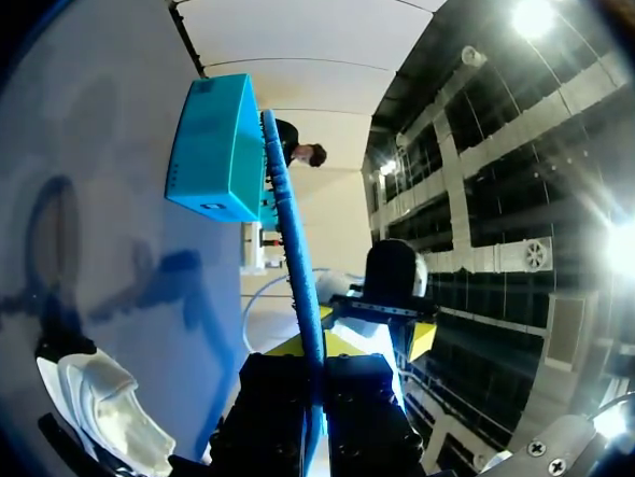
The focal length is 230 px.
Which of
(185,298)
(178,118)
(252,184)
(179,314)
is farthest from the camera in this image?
(252,184)

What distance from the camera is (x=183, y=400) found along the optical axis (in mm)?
346

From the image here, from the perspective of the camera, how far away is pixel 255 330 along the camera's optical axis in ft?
6.958

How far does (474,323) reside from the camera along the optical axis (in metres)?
3.293

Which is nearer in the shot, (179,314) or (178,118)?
(178,118)

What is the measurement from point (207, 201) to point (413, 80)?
4.872 metres

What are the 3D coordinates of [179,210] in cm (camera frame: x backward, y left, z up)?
(-43.4, 30.5, 6.3)

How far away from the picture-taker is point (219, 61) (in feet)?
4.678

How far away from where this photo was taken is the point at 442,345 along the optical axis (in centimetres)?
398.9

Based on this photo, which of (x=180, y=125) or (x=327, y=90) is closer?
(x=180, y=125)

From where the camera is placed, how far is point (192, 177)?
374 mm

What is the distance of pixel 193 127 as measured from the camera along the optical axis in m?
0.381

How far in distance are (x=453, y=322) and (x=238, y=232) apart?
4.556 meters

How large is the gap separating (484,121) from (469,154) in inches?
28.21

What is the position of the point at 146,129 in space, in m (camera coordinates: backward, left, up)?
(-0.273, 0.289, 0.187)

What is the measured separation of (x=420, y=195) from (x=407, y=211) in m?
0.595

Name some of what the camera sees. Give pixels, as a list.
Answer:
- insole (291, 240)

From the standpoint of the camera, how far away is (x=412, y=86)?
366.3cm
